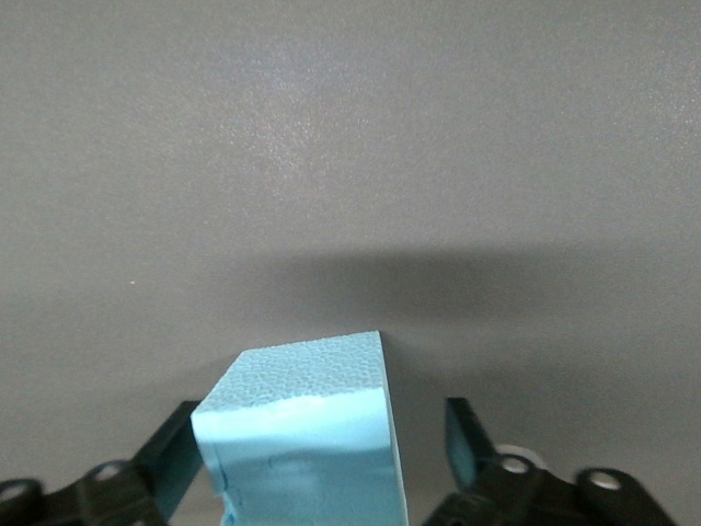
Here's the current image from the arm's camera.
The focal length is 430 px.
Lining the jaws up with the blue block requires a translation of 0.6 centimeters to the left and 2.2 centimeters up.
